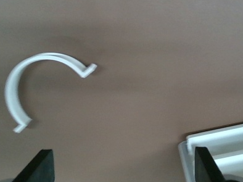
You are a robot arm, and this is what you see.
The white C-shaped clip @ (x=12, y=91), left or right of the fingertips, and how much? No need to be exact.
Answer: left: 227mm
